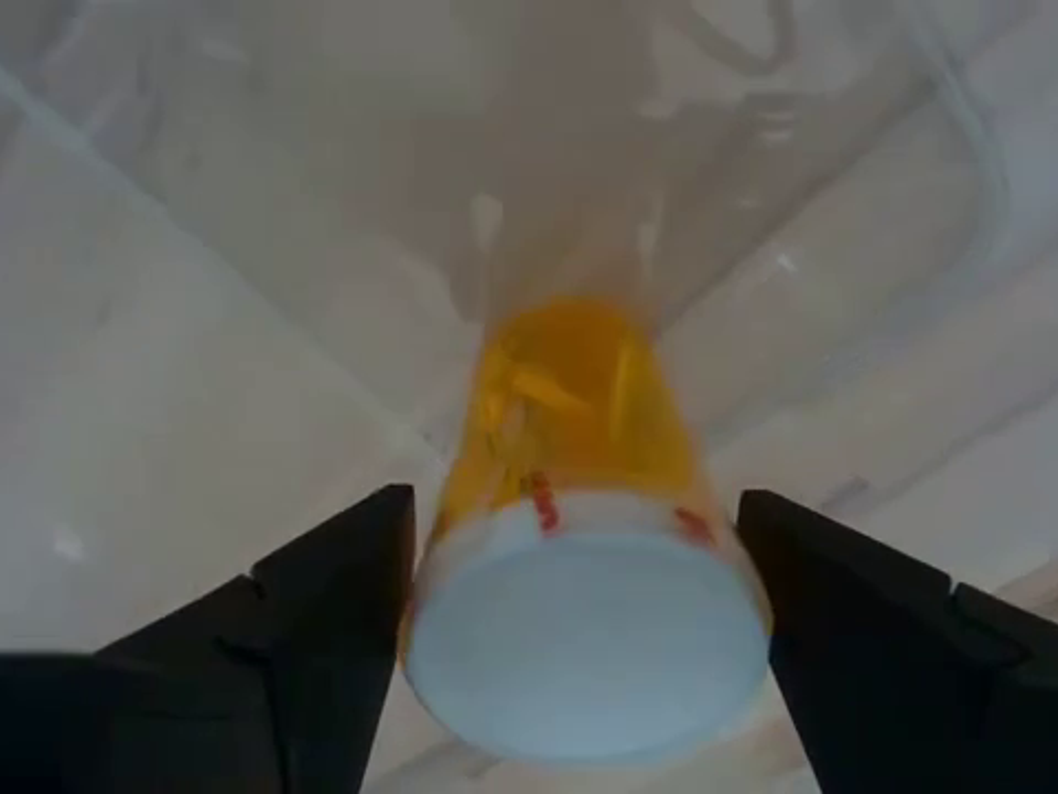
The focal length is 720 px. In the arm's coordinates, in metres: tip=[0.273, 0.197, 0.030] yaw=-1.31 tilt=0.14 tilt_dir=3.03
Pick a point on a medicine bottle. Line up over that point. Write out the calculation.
Medicine bottle: at (580, 554)
Going straight down, the gripper lands at: (591, 529)
Gap right in the picture ≈ -0.003 m
Gap up in the picture ≈ 0.017 m (as if seen from straight overhead; perspective puts the point's pixel below the landing spot)
Picture right, in the arm's axes = (cos(yaw), sin(yaw)) = (cos(-1.31), sin(-1.31)) = (0.258, -0.966)
Picture up, in the arm's axes = (-sin(yaw), cos(yaw)) = (0.966, 0.258)
Move = gap right × picture right + gap up × picture up = -0.003 × (0.258, -0.966) + 0.017 × (0.966, 0.258) = (0.016, 0.007) m
Goal = tip + move = (0.273, 0.197) + (0.016, 0.007) = (0.289, 0.204) m
Distance to move = √(0.016² + 0.007²) = 0.017 m
Already lined up (within 0.02 m)? 0.017 < 0.02, so yes
